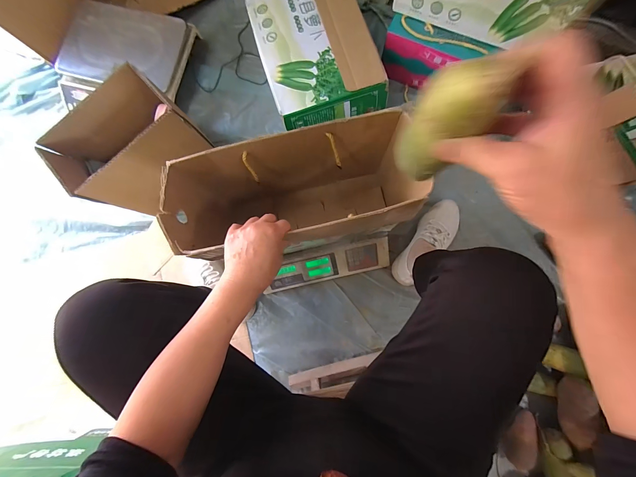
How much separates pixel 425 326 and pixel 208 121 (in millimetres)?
798

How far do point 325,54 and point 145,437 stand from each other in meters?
0.76

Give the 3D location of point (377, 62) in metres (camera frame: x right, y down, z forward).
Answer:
(0.137, -0.406, 0.636)

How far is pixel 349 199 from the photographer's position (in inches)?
25.01

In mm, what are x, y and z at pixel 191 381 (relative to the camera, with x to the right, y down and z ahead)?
(-126, 143, 274)

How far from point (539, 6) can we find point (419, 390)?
0.72m

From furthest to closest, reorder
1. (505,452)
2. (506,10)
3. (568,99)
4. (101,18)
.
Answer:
(101,18) > (505,452) > (506,10) > (568,99)

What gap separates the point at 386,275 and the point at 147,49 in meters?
0.89

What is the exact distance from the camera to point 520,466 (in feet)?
2.05

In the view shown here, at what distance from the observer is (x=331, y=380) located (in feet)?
2.22

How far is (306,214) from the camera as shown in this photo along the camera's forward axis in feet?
2.17

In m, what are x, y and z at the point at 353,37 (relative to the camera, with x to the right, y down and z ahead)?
(0.083, -0.475, 0.651)

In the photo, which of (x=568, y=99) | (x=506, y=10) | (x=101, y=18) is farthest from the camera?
(x=101, y=18)

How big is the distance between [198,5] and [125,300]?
1.00 m

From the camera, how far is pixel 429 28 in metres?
0.65

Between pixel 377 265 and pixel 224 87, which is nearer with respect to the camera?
pixel 377 265

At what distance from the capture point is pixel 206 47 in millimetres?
870

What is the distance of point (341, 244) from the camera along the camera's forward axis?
63.8 cm

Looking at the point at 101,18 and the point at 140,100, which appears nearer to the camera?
the point at 140,100

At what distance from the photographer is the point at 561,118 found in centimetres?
16.5

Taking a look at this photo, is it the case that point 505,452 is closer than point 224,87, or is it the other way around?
point 505,452

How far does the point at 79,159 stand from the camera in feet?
2.03

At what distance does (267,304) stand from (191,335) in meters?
0.44
